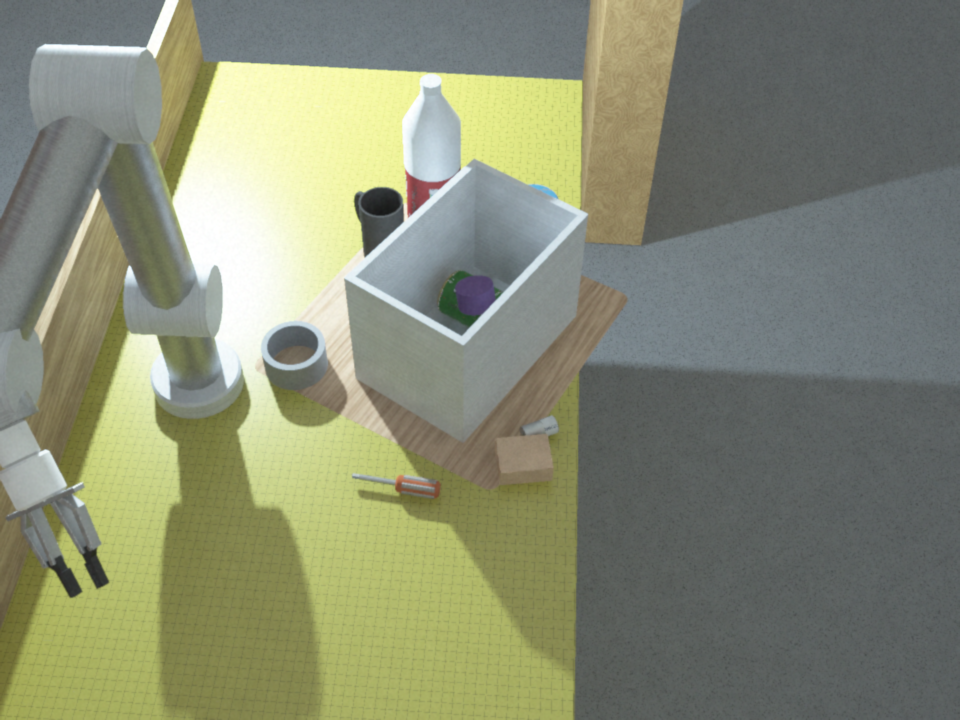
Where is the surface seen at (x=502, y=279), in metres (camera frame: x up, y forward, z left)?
(0.129, 1.837, -0.036)

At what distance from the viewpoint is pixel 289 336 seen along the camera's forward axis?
173.5 cm

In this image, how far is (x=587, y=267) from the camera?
3070 millimetres

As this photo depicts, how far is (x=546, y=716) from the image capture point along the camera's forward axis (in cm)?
139.4

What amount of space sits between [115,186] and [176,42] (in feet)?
2.704

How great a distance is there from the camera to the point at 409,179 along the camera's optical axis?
178.4cm

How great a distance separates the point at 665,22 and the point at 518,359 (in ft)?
4.027

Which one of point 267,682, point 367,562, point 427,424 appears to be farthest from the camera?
point 427,424

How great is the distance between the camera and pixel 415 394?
1637 mm

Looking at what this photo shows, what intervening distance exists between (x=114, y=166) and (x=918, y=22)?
3251mm

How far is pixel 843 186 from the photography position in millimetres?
3283

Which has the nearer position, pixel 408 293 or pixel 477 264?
pixel 408 293

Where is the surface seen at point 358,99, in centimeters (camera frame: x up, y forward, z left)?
(48.4, 212.9, 22.6)

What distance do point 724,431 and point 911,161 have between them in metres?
1.186

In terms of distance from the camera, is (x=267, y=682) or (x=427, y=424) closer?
(x=267, y=682)

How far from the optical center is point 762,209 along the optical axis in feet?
10.562

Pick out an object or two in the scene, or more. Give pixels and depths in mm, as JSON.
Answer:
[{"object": "battery", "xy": [540, 427], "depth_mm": 1634}]

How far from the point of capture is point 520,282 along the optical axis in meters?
1.545
